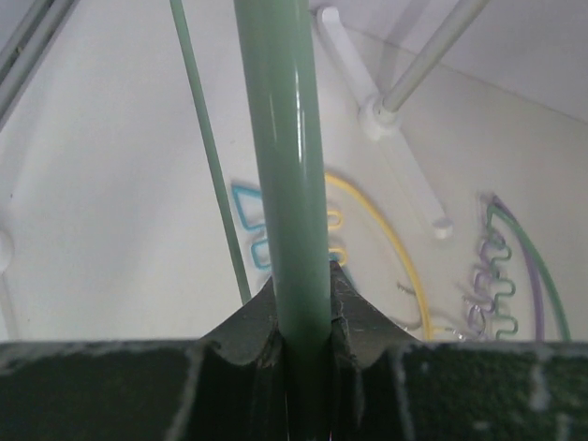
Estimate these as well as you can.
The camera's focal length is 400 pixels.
What's the z-distance of the surface at (267, 268) from the camera? Use millimeters. Just the number.

467

What depth would a depth sensor at the camera report for the surface at (554, 300)? Use millimeters. Just the number.

538

Out of the surface at (97, 56) and the surface at (516, 58), which is closer in?

surface at (97, 56)

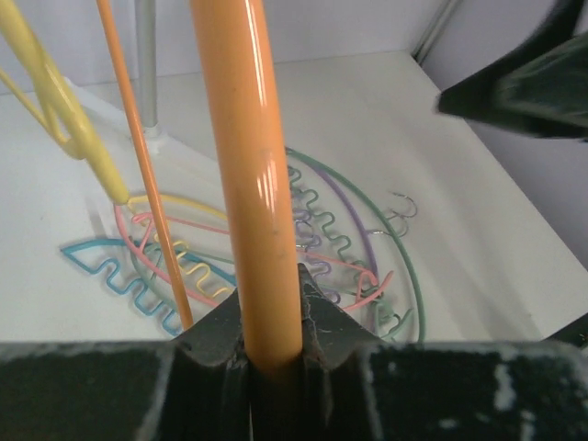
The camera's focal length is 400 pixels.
What's the z-distance of the surface at (168, 321) from the camera? Use millimeters. Just the number.

512

What depth would a depth sensor at the camera report for the surface at (380, 249)? Use millimeters. Just the number.

659

